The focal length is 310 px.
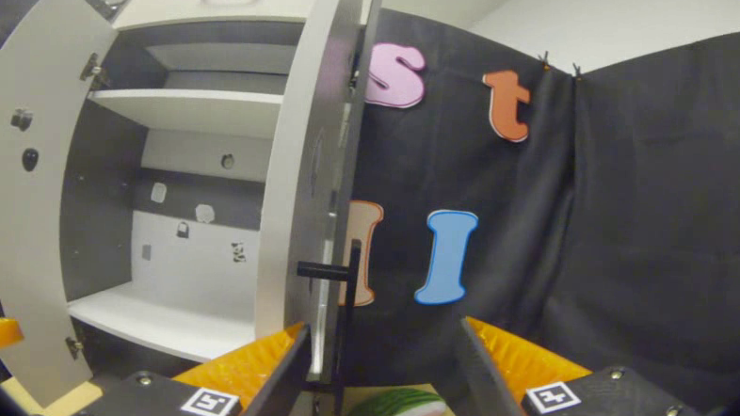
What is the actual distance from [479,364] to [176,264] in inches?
29.19

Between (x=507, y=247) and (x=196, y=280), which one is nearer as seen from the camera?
(x=196, y=280)

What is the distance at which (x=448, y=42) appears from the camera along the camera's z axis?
2.722 ft

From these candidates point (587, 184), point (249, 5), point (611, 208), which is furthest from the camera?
point (587, 184)

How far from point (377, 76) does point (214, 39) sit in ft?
1.53

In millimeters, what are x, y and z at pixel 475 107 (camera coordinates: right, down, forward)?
(320, -344, 829)

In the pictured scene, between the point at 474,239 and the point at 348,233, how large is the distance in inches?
14.92

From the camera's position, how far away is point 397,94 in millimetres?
783

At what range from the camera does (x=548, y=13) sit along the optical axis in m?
1.04

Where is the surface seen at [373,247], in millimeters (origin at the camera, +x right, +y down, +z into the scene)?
(9, 123, 830)

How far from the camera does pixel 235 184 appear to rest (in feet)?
2.15

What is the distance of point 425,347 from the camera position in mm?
902

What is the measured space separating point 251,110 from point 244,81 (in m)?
0.26

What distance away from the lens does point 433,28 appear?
2.723 feet

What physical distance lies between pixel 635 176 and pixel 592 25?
2.659ft

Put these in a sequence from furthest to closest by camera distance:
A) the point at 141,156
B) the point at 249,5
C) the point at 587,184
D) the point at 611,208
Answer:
the point at 587,184 > the point at 611,208 > the point at 141,156 > the point at 249,5

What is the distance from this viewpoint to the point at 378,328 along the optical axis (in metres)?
0.88

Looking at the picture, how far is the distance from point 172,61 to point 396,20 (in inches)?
27.26

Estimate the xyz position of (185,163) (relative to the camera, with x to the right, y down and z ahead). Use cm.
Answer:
(-44.5, -11.8, 62.2)

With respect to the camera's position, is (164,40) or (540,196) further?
(540,196)

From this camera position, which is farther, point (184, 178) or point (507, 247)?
point (507, 247)

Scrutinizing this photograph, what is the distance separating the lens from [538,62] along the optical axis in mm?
879

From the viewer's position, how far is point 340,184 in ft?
1.28
